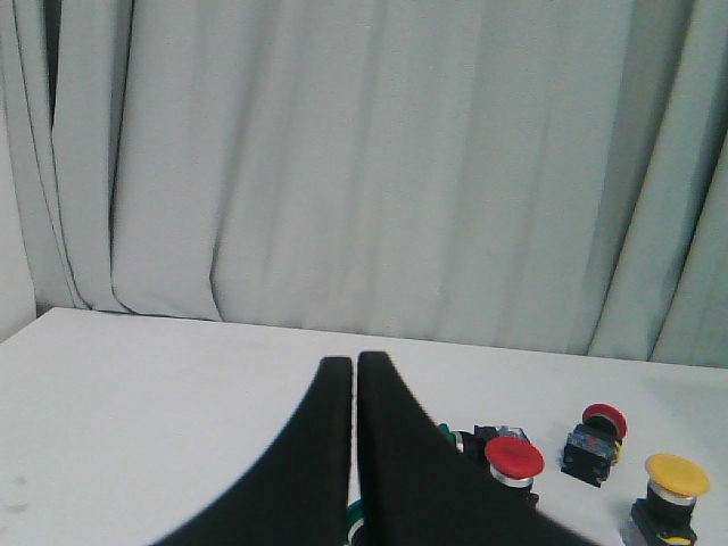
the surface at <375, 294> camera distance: 27.2 in
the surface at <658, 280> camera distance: 25.9 in
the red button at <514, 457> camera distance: 14.6 in
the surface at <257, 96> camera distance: 23.7 in
